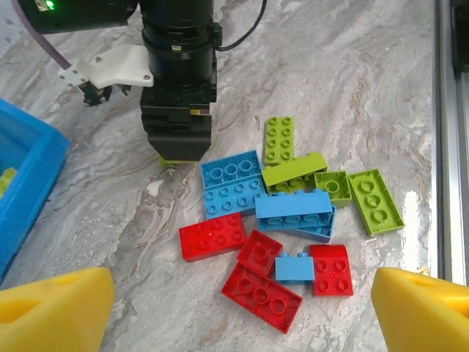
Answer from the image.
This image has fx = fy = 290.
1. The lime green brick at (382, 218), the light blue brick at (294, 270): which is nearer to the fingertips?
The light blue brick is nearer.
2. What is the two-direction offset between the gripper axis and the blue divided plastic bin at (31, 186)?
It's 23.1 centimeters left and 7.3 centimeters down.
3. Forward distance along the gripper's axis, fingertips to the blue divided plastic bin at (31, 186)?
Approximately 20.6 centimeters.
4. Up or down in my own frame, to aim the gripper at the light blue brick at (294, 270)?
It's down.
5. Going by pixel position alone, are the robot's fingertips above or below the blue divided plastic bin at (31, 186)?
In the picture, the robot's fingertips are below the blue divided plastic bin at (31, 186).
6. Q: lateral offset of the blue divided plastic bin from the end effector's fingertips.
From here, 23.1 centimeters left.
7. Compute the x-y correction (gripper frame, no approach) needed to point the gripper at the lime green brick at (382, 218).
It's 13.5 centimeters right and 8.2 centimeters down.
